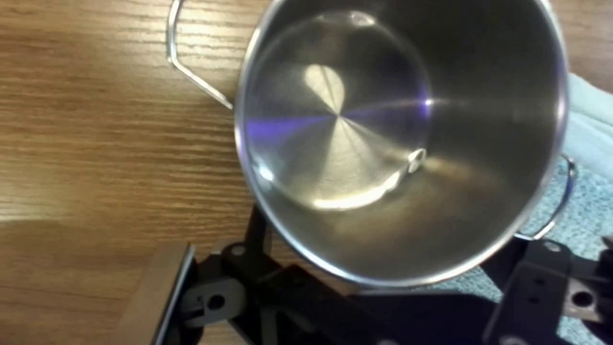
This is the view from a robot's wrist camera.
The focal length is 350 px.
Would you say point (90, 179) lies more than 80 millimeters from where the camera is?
yes
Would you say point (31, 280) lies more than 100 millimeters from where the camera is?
yes
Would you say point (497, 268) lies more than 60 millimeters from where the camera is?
yes
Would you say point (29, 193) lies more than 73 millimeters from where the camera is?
yes
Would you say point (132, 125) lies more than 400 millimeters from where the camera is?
no
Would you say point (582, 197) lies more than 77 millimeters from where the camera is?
yes
